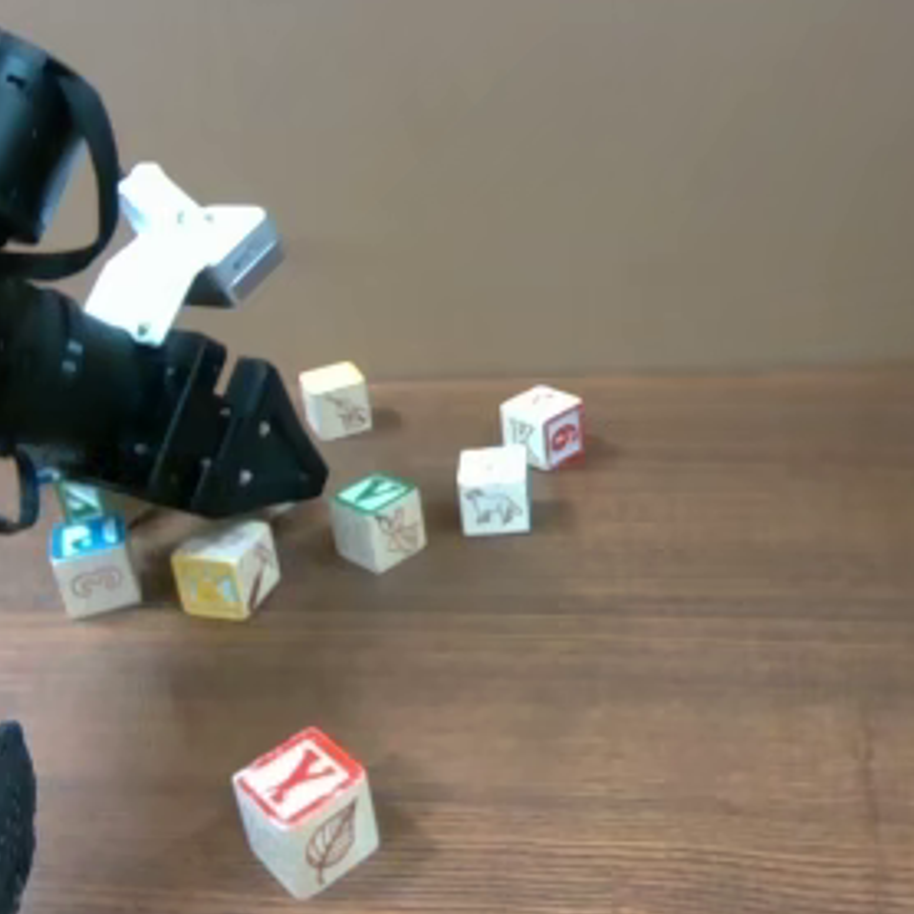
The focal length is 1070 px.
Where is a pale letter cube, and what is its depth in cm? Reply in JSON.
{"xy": [307, 810], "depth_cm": 30.5}
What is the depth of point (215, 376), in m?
0.430
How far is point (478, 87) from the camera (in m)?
0.586
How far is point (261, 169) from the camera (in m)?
0.616
